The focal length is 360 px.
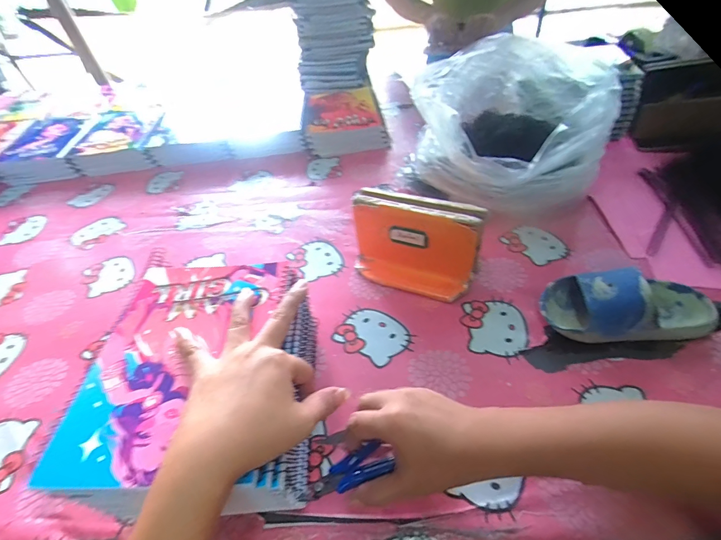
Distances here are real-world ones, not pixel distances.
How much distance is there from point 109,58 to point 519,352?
1.983 metres

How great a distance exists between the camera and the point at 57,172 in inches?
30.03

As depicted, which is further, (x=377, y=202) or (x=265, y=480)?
(x=377, y=202)

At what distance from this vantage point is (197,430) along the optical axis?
0.692 feet

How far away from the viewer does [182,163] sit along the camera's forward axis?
76.8 centimetres

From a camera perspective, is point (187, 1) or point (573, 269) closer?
point (573, 269)

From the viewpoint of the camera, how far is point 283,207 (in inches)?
25.14

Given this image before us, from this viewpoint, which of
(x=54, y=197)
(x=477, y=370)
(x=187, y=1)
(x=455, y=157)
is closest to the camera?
(x=477, y=370)

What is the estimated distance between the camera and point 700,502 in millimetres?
260

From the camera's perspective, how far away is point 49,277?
1.832 ft

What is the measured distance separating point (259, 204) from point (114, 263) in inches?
9.71

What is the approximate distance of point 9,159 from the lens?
75.9cm

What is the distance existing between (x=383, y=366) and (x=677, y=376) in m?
0.300

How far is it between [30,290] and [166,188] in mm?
281

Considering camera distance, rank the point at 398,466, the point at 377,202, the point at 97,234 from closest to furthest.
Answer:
the point at 398,466 < the point at 377,202 < the point at 97,234

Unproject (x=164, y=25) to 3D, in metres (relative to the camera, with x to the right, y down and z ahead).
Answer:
(-0.864, -1.078, 1.593)

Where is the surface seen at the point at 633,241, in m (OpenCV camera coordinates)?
(0.376, -0.039, 0.498)

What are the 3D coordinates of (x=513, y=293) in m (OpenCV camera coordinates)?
(0.196, 0.030, 0.460)

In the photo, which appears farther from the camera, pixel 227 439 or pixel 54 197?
pixel 54 197

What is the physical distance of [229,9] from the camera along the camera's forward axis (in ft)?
5.101

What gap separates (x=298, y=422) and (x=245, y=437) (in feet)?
0.123

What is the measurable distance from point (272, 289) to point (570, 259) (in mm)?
397

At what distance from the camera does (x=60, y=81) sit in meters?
1.774
